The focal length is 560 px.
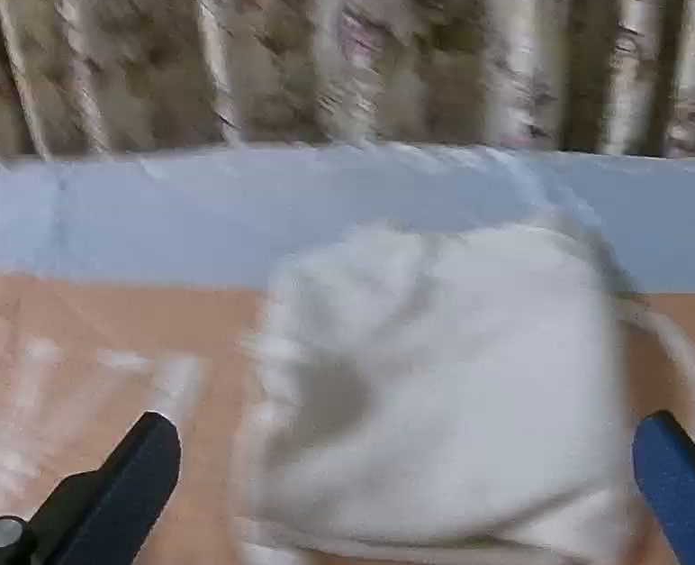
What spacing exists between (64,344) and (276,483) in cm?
25.1

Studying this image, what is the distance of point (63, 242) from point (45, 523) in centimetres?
49.9

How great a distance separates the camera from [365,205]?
500 mm

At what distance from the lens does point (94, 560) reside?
2.99 inches

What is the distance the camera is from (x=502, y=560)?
234mm

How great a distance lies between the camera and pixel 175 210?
520mm

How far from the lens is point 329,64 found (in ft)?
2.595

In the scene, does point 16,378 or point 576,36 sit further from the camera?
point 576,36

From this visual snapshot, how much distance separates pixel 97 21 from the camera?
0.694 metres

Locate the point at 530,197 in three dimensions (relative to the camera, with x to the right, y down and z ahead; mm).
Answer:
(165, -77, 480)

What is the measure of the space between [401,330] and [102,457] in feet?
0.651

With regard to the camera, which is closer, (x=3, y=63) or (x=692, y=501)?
(x=692, y=501)

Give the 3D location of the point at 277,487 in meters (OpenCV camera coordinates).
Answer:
(-0.031, 0.087, 0.226)

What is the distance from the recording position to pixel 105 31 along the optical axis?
2.337 feet

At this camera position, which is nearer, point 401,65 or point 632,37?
point 632,37

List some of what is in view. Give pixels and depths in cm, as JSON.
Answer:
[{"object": "folded white garment", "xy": [446, 389], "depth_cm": 27.1}]

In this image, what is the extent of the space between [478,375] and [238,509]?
0.144m

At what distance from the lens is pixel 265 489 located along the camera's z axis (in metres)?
0.224
